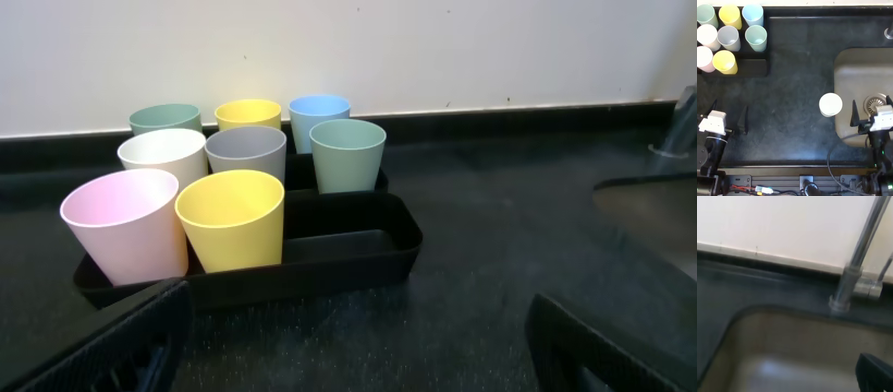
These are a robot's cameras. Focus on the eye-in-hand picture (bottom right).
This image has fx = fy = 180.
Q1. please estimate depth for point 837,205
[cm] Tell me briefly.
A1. In camera coordinates, point 837,205 has a depth of 40.7 cm.

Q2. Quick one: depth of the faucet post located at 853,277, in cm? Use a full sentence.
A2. Measured from the camera, the faucet post located at 853,277 is 36.9 cm away.

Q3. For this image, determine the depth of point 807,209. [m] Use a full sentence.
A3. The estimated depth of point 807,209 from the camera is 0.411 m.

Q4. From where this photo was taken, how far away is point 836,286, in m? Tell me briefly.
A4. Point 836,286 is at a depth of 0.488 m.

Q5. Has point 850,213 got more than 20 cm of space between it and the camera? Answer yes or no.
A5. Yes.

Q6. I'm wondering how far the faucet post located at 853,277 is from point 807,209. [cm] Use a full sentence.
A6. A straight line from point 807,209 to the faucet post located at 853,277 would be 18.5 cm long.

